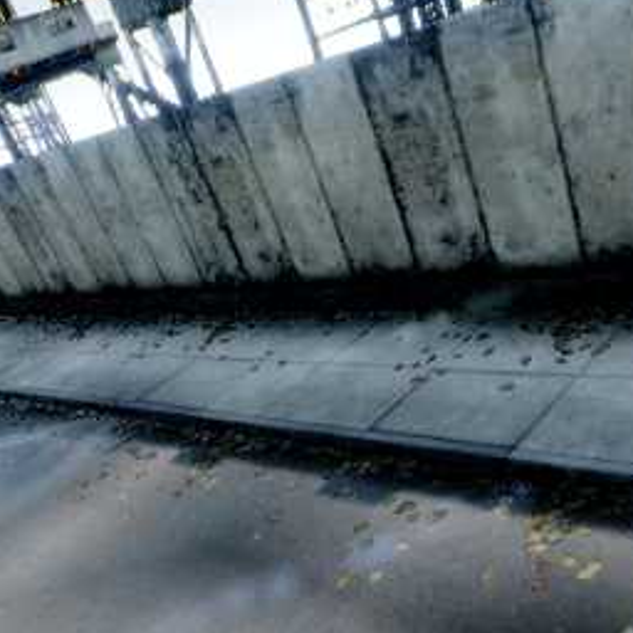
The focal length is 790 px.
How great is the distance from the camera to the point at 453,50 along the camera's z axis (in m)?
9.15

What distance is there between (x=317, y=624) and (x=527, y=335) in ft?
15.1

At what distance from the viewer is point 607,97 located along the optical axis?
8.21 metres

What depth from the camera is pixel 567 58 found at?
8.32 metres

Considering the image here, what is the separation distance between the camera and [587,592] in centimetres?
548

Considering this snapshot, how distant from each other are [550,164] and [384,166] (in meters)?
2.33

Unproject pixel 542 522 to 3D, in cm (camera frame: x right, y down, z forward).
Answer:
(190, 175, 638)

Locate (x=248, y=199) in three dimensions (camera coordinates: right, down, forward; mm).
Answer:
(-1018, -1705, 12630)

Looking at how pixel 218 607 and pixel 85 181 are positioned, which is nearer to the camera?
pixel 218 607

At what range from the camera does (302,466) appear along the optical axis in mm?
8762

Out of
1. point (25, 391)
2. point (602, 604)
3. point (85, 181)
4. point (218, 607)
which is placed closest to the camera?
point (602, 604)

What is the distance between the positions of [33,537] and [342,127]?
254 inches

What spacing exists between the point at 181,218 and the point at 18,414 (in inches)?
177

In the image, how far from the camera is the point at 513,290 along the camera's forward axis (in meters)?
10.00

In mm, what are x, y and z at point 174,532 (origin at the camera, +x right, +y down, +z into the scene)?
(-1541, 2377, 8413)

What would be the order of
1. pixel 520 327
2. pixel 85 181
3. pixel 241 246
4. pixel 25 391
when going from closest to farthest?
pixel 520 327, pixel 241 246, pixel 25 391, pixel 85 181

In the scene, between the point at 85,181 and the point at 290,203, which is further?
the point at 85,181

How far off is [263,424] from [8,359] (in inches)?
374

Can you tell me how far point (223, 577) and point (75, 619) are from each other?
1.59 metres

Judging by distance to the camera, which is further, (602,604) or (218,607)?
(218,607)

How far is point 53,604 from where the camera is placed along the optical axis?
7942 mm

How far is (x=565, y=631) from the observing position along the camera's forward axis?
17.1 feet

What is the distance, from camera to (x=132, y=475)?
10.1m
